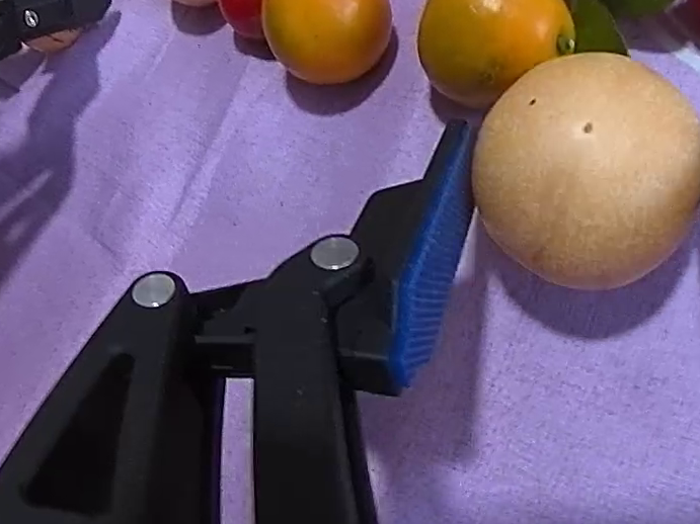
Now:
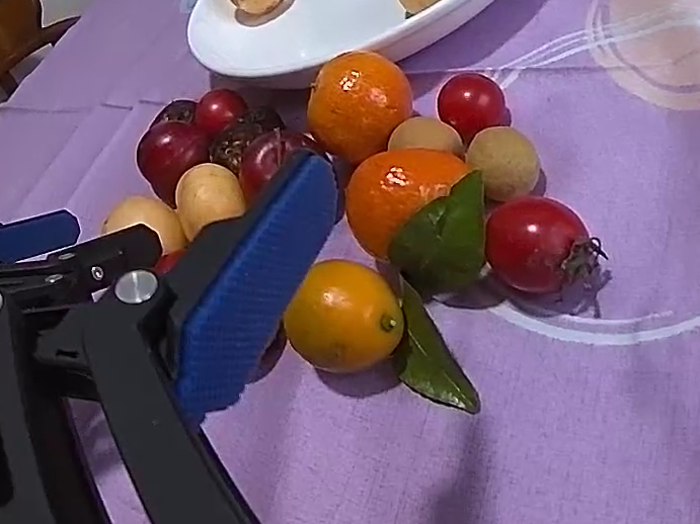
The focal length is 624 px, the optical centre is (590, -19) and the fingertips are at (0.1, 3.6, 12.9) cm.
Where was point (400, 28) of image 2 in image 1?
out of view
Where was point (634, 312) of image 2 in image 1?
out of view
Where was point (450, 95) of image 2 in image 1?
out of view
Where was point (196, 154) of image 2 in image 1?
out of view
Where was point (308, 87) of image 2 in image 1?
out of view
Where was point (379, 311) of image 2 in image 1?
[556, 26]
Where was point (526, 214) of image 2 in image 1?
out of view
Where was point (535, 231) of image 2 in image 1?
out of view
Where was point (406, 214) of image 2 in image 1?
out of view
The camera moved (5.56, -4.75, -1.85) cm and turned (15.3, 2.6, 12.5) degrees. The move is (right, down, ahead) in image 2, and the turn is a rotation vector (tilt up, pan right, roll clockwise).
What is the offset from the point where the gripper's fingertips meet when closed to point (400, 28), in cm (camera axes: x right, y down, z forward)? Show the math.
In image 1: out of view, so can't triangulate
Depth by eye ≈ 26.6 cm
Right of the camera ≈ -8.4 cm
Down from the camera ≈ 2.1 cm
Offset = (right, down, depth) - fingertips = (-8.4, 2.1, 26.6) - (0.1, 3.6, 12.9) = (-8.5, -1.5, 13.7) cm
Is that point where the fingertips would close? no
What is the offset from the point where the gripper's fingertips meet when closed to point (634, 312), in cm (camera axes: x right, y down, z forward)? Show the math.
In image 1: out of view, so can't triangulate
Depth by eye ≈ 16.8 cm
Right of the camera ≈ 1.3 cm
Down from the camera ≈ 9.9 cm
Offset = (right, down, depth) - fingertips = (1.3, 9.9, 16.8) - (0.1, 3.6, 12.9) = (1.2, 6.3, 3.9) cm
Is that point where the fingertips would close? no
